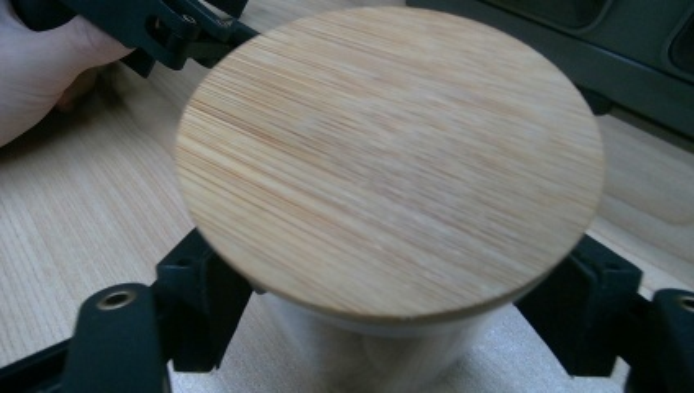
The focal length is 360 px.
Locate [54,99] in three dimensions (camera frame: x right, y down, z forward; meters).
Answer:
(-0.132, -0.044, 0.159)

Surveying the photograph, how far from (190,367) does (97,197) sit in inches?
4.99

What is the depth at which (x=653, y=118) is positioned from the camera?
0.547 feet

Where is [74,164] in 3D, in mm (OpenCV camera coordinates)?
(-134, -16, 173)

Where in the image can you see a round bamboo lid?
(393,164)

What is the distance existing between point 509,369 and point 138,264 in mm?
141

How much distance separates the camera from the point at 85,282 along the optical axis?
0.449 ft

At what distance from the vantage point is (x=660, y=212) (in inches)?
5.70

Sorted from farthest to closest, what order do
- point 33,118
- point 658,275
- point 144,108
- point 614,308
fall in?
point 144,108, point 33,118, point 658,275, point 614,308

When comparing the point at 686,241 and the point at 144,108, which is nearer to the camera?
the point at 686,241

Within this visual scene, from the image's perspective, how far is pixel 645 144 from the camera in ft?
0.543

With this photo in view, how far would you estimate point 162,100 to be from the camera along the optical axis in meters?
0.200

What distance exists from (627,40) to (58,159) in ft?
0.885

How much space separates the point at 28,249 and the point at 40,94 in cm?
6.6

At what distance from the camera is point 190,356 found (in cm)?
7.1

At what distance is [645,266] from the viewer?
0.132m

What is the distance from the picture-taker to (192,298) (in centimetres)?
6.7

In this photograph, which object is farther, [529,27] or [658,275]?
[529,27]
